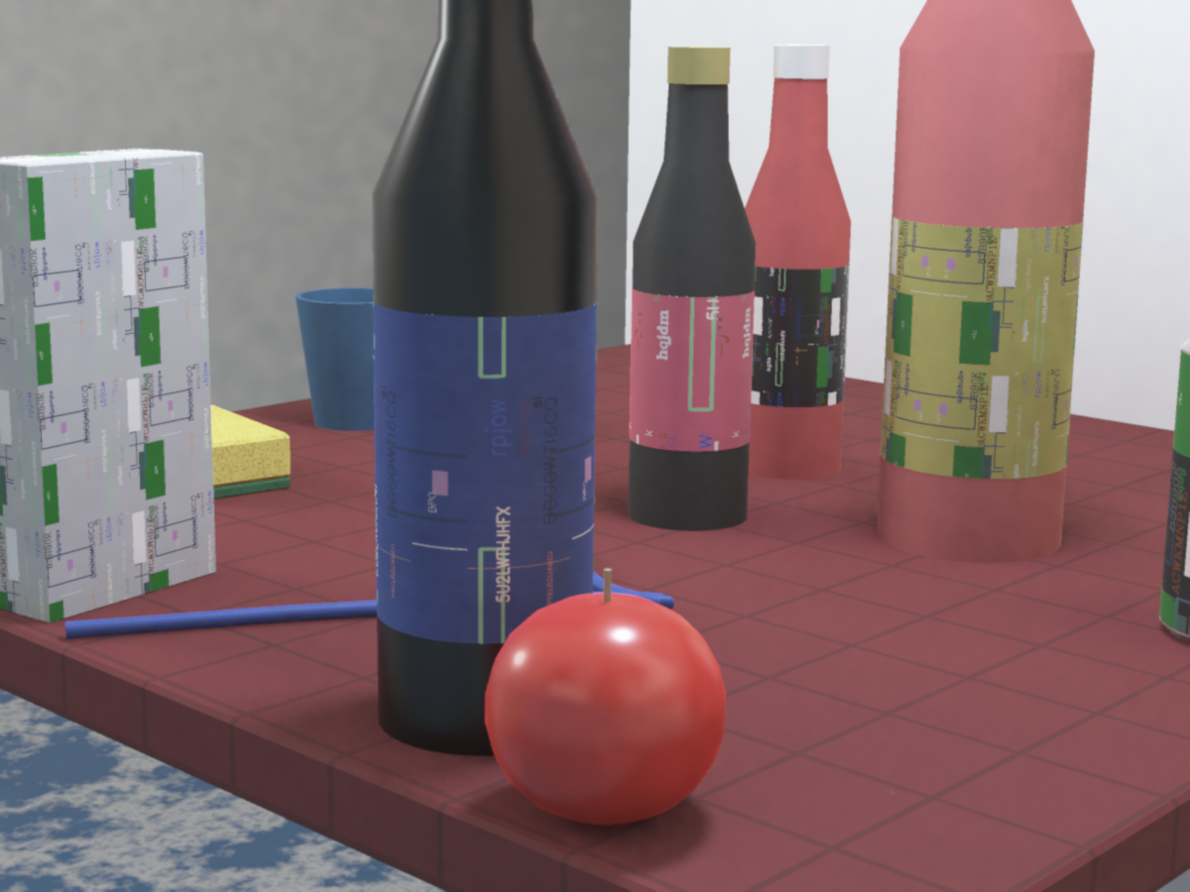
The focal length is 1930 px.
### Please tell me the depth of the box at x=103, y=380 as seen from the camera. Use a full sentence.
Along the camera's viewing axis, the box at x=103, y=380 is 79.0 centimeters out.

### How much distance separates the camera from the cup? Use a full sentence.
In camera coordinates, the cup has a depth of 113.7 centimeters.

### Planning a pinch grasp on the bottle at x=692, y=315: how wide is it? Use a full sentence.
The span of the bottle at x=692, y=315 from edge to edge is 5.9 centimeters.

